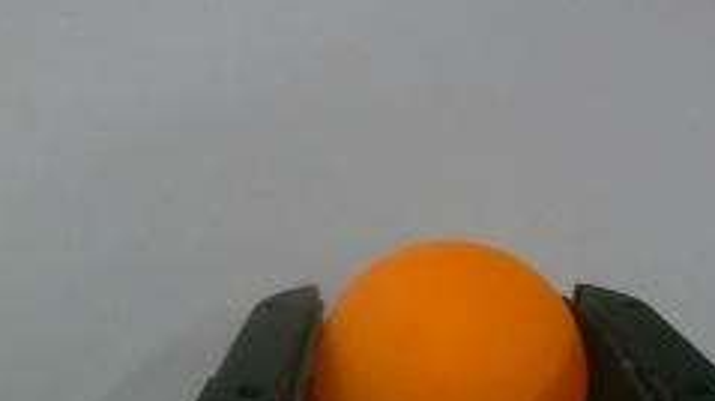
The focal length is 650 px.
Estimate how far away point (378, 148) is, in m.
0.158
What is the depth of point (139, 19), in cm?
17.2
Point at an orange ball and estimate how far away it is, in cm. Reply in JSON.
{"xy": [450, 351], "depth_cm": 7.0}
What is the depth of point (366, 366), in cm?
7.4
